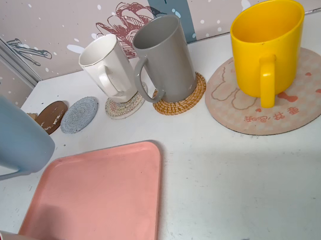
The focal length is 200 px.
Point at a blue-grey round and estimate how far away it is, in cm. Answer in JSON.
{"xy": [79, 114], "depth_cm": 49.0}
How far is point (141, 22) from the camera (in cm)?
50.2
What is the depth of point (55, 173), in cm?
41.9
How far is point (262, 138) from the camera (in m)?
0.276
